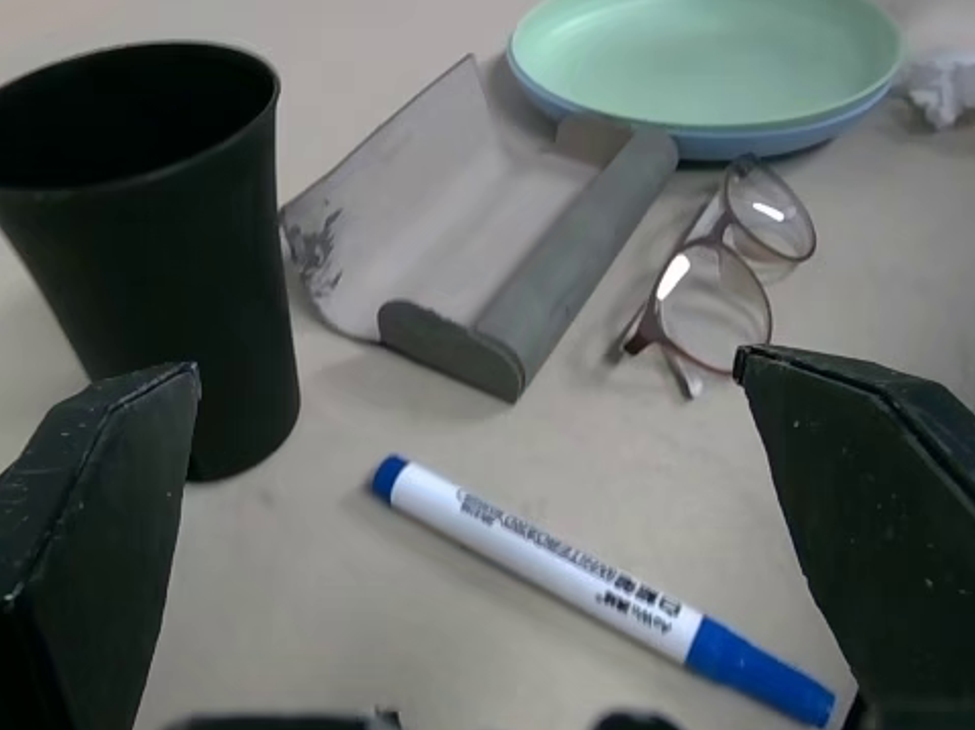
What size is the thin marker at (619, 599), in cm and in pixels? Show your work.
Real size: about 12.4 cm
Edges: (377, 470), (831, 713)
Apparent size = sqrt((831 - 377)^2 + (713 - 470)^2) = 515 px
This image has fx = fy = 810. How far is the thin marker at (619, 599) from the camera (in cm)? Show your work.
Depth = focal length * real size / apparent size = 810 * 12.4 / 515 = 19.5 cm
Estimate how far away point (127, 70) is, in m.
0.225
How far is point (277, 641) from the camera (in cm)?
20.5
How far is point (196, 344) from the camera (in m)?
0.210
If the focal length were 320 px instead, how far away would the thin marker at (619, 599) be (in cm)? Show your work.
Depth = focal length * real size / apparent size = 320 * 12.4 / 515 = 7.7 cm
